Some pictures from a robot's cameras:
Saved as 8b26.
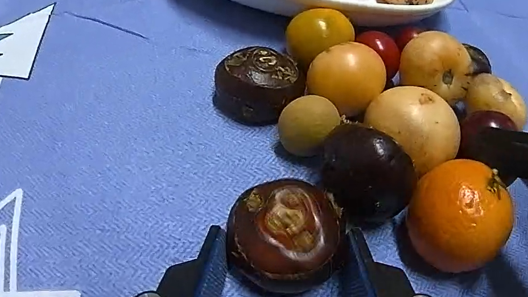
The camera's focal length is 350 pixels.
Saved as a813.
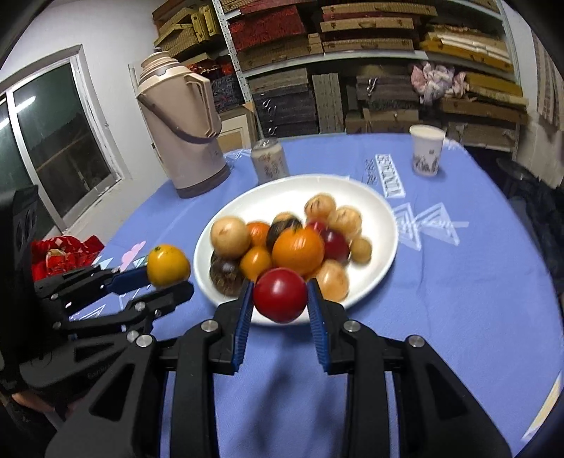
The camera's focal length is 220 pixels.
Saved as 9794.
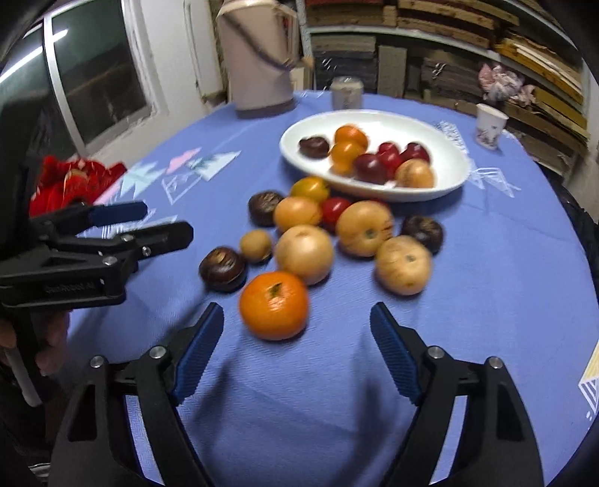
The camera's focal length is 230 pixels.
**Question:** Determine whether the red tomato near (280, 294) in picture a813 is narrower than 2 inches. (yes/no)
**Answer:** yes

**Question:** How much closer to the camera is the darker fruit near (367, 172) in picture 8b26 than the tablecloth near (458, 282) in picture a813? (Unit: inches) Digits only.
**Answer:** 2.2

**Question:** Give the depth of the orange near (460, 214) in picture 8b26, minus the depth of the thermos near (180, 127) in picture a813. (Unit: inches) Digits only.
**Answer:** -10.8

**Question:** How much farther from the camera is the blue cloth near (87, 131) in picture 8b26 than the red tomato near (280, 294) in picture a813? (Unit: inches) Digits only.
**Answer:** 1.6

